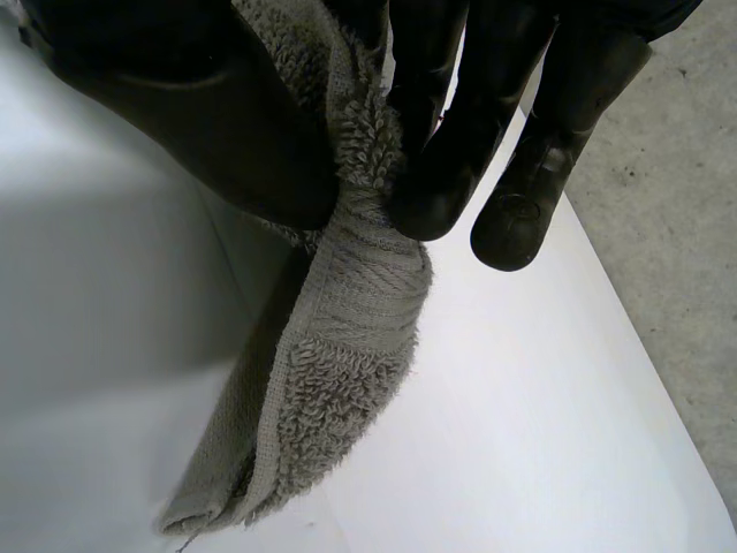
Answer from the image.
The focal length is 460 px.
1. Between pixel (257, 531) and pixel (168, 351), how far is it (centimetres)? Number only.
5.8
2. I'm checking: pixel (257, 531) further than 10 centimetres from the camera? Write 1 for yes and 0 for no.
1
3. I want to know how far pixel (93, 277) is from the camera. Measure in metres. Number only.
0.127
